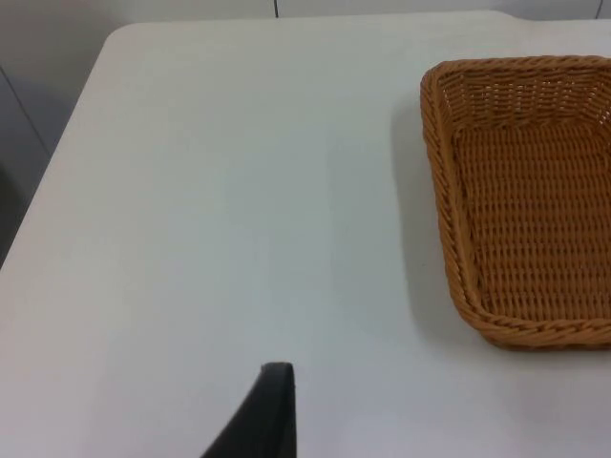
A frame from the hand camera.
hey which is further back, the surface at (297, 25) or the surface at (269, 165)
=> The surface at (297, 25)
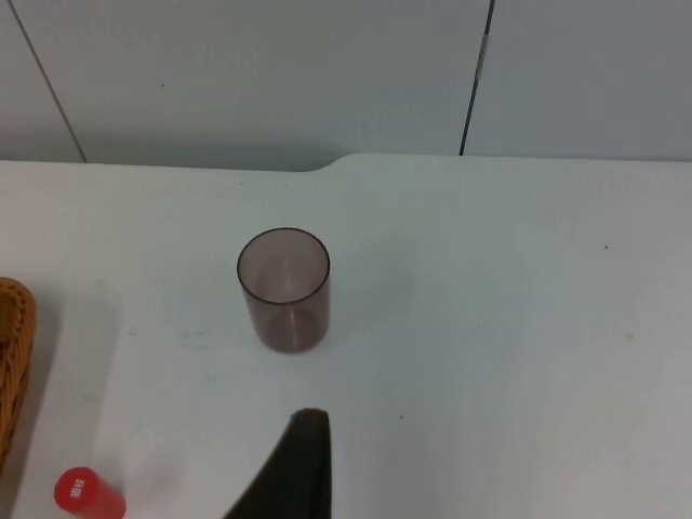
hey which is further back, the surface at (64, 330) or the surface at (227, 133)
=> The surface at (227, 133)
